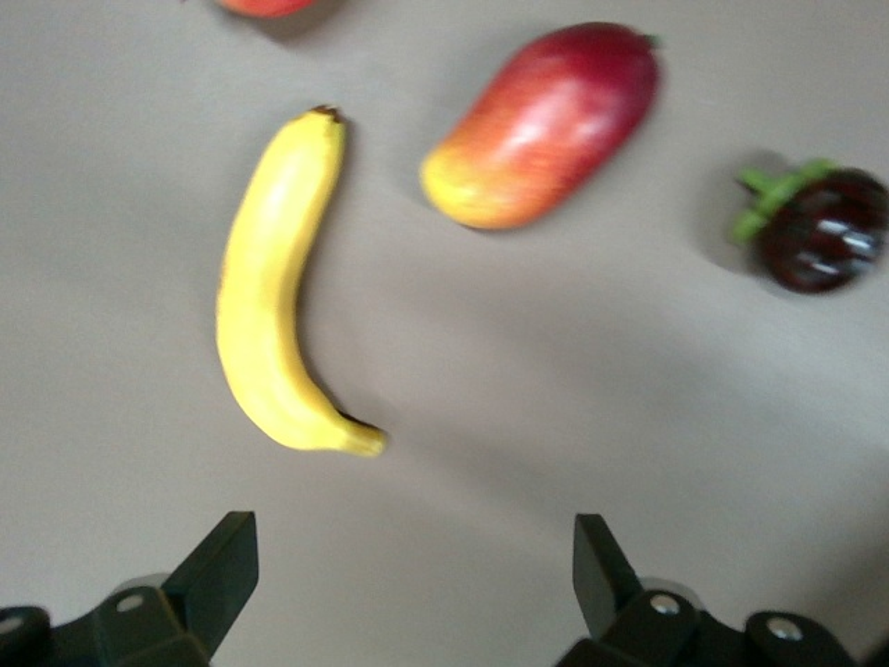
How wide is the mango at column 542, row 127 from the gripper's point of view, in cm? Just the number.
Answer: 6.4
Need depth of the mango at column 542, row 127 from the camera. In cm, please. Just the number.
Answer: 23.6
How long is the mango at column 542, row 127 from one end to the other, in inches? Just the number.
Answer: 4.5
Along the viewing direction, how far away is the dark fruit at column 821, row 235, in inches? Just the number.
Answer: 9.7
